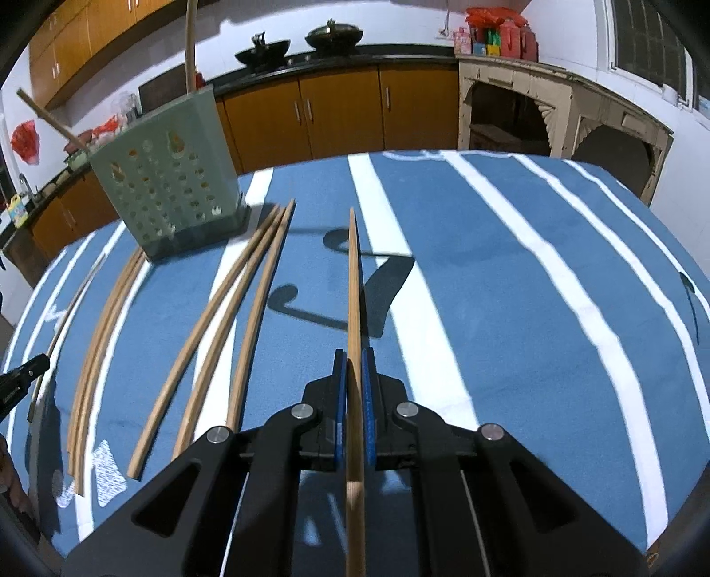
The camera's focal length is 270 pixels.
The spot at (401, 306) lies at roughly 17.0 centimetres from the camera.
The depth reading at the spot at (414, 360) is 14.4 centimetres.
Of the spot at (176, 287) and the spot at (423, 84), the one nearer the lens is the spot at (176, 287).
